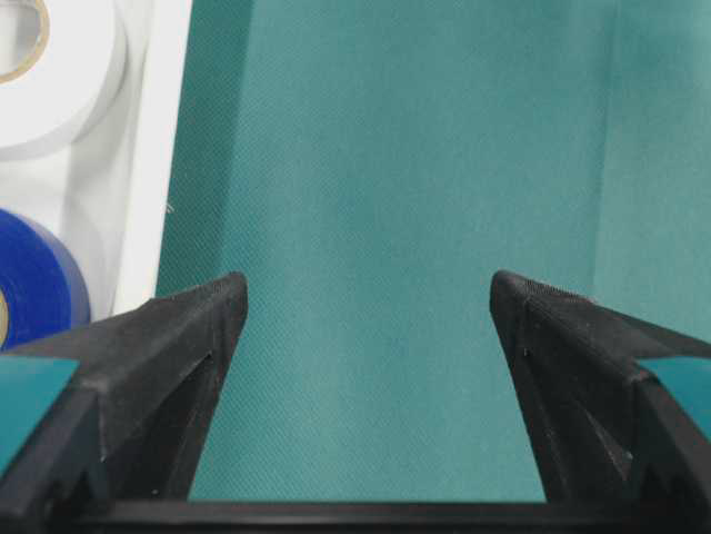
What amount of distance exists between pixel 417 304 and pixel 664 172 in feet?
0.33

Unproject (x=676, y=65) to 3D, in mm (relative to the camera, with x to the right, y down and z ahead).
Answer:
(121, -72, 257)

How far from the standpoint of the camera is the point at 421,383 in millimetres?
241

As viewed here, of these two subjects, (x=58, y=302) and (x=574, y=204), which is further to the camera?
(x=574, y=204)

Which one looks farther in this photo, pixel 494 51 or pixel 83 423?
pixel 494 51

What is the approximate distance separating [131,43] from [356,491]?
169 mm

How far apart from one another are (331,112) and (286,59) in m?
0.03

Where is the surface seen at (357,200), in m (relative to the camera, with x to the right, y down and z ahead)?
(0.004, -0.021, 0.245)

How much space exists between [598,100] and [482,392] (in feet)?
0.37

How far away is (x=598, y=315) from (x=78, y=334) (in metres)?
0.09

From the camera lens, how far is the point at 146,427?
5.25 inches

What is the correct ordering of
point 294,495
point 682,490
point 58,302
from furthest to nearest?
point 294,495 > point 58,302 > point 682,490

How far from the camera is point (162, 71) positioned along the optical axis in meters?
0.20

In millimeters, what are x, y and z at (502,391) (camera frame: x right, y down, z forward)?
(54, 44, 243)

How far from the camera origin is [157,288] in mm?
237

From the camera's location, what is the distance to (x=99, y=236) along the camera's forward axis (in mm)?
236

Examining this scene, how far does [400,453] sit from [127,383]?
0.15m

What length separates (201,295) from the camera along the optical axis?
0.14 metres

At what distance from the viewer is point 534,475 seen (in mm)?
241

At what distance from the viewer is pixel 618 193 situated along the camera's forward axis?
251 mm

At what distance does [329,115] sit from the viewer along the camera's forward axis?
0.25 m

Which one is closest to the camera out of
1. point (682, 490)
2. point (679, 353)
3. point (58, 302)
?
point (682, 490)

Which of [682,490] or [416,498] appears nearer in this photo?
[682,490]
